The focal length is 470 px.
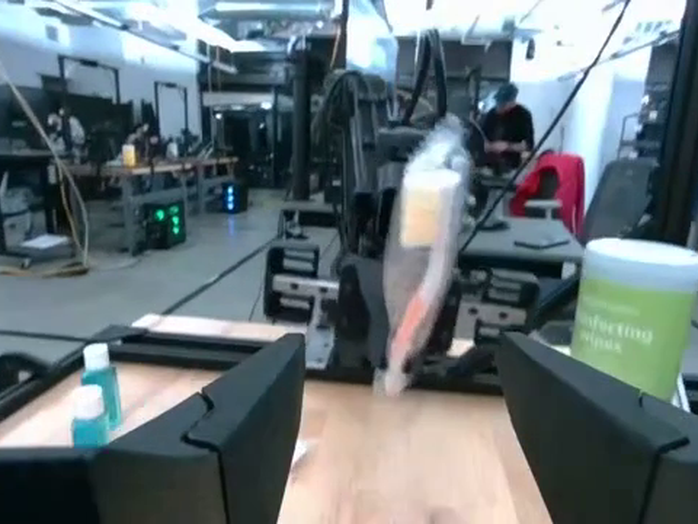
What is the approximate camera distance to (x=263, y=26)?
19.575 feet

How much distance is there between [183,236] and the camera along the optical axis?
533.5 cm

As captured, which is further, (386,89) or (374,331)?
(386,89)

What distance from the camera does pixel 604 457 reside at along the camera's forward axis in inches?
2.63

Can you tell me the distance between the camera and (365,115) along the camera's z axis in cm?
51.7

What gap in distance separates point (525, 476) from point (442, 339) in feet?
0.815

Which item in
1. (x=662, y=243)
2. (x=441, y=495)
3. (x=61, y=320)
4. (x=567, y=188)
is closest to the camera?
(x=441, y=495)

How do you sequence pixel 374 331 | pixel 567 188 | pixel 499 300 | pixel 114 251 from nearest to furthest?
pixel 374 331 → pixel 499 300 → pixel 567 188 → pixel 114 251

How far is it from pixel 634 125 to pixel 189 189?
17.743 ft

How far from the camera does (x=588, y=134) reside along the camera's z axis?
17.039 feet

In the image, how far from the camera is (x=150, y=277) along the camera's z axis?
4.089 meters

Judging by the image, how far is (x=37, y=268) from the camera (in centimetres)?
418.6

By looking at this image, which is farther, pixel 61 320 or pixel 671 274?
pixel 61 320

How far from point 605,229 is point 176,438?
2390 mm

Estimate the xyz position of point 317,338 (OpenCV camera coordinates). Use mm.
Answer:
(-45, 111, 687)

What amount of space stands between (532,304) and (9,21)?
673.3 centimetres

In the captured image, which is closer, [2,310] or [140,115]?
[2,310]

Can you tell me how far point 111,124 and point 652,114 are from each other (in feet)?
19.445

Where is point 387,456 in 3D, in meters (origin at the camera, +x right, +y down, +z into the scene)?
(0.040, 0.199, 0.479)

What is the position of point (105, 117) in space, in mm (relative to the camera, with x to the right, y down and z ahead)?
(-2592, -1540, 5039)

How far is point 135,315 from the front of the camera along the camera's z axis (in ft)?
10.666

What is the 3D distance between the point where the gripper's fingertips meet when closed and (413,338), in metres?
0.094

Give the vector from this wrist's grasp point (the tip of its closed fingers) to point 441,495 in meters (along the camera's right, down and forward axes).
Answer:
(0.072, 0.193, 0.315)

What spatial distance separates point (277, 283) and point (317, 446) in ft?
0.803

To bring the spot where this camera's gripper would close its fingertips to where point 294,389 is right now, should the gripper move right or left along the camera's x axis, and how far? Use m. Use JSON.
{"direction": "left", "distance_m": 0.023}

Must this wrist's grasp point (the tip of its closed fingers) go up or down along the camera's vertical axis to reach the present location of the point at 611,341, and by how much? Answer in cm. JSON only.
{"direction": "down", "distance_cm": 5.9}

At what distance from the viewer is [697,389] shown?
59.9cm
